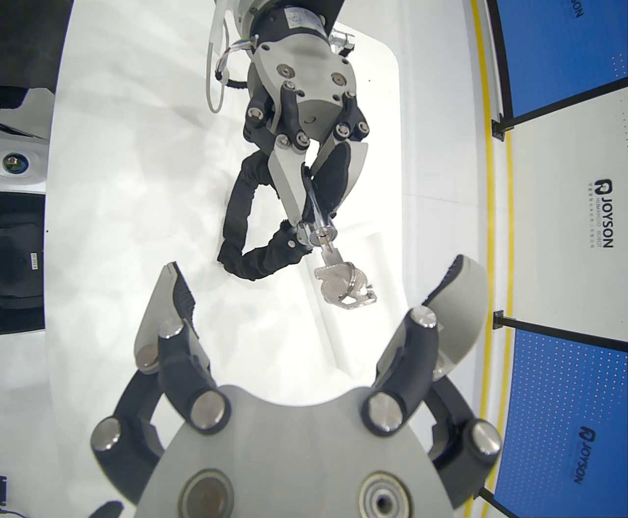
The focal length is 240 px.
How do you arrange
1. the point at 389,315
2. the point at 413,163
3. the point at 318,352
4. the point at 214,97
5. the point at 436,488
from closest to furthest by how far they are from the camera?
the point at 436,488 < the point at 214,97 < the point at 318,352 < the point at 389,315 < the point at 413,163

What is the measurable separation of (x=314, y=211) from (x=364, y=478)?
12.4 centimetres

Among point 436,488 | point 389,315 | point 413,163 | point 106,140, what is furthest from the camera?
point 413,163

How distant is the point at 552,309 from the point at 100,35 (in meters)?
2.492

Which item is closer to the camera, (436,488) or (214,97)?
(436,488)

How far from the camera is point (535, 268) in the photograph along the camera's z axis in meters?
1.643

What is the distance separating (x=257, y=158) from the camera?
186 mm

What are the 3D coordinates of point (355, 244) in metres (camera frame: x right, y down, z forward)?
(0.095, -0.013, 0.438)

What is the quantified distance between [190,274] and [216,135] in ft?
0.720

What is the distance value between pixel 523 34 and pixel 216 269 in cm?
266.7

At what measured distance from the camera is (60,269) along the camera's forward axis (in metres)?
0.288

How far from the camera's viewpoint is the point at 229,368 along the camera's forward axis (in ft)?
1.224

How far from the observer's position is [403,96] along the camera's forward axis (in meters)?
1.310

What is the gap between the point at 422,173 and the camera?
138.0cm

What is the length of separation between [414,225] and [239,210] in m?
1.253

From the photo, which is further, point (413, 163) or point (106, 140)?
point (413, 163)

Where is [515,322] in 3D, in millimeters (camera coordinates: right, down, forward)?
(1598, 534, 1650)

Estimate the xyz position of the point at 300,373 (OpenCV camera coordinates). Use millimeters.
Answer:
(-7, 221, 421)

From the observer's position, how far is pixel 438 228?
145.0 cm

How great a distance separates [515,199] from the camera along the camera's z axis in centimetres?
177.7

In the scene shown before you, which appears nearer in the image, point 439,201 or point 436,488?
point 436,488

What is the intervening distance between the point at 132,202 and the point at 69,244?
0.307ft

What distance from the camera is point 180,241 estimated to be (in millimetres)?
345
